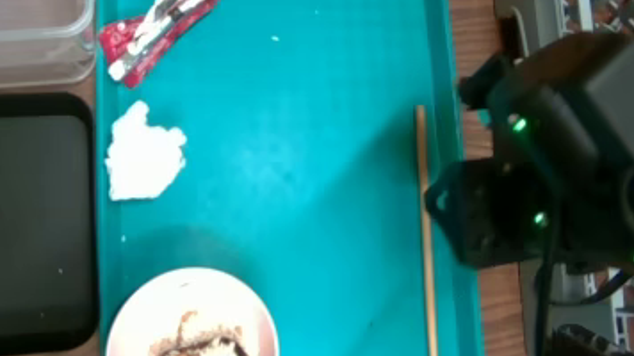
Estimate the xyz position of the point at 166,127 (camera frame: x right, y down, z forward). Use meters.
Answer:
(-0.123, -0.041, 0.463)

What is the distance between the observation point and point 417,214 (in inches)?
20.02

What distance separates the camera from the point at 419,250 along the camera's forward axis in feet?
1.659

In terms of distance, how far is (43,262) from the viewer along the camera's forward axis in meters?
0.430

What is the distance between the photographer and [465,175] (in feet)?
1.204

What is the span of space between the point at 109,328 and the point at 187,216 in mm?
102

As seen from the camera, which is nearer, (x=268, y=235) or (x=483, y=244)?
(x=483, y=244)

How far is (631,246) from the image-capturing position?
0.888 ft

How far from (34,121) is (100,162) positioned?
6.6 centimetres

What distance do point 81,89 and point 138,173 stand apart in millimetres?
87

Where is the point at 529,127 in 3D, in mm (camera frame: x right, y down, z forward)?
(97, -24, 274)

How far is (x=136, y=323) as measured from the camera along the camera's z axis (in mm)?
416

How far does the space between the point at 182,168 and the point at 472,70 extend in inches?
10.89

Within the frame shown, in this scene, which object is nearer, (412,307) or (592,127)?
(592,127)

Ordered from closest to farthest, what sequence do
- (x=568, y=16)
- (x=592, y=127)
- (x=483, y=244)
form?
(x=592, y=127) → (x=483, y=244) → (x=568, y=16)

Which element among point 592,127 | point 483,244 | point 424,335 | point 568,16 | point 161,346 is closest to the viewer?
point 592,127

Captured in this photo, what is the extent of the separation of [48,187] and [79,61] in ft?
0.335

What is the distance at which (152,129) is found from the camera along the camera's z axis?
1.425 feet

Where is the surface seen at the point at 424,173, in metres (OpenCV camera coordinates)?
(0.092, -0.004, 0.513)

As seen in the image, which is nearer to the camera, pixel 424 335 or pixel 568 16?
pixel 568 16

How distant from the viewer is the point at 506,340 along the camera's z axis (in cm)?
51.9

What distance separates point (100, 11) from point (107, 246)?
18.8 cm

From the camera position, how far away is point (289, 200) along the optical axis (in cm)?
48.2
